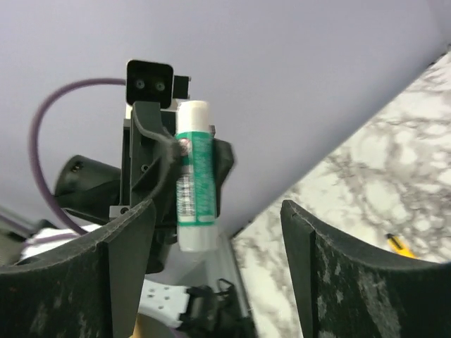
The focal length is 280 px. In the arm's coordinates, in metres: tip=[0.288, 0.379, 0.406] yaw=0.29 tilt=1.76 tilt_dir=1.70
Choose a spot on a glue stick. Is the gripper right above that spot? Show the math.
Glue stick: pixel (196, 190)
Spot straight below the gripper: (216, 207)
Gap right in the image ≈ 0.001 m
Gap up in the image ≈ -0.001 m
Image right, in the arm's axes = (cos(yaw), sin(yaw)) = (cos(0.29), sin(0.29)) = (0.958, 0.286)
Image up, in the arm's axes = (-sin(yaw), cos(yaw)) = (-0.286, 0.958)
Move = gap right · image right + gap up · image up = 0.001 · (0.958, 0.286) + (-0.001) · (-0.286, 0.958) = (0.001, -0.001) m
New position = tip + move = (0.288, 0.379) + (0.001, -0.001) = (0.289, 0.378) m
Distance to move = √(0.001² + (-0.001)²) = 0.001 m
Lined up (within 0.02 m)? 0.001 < 0.02, so yes
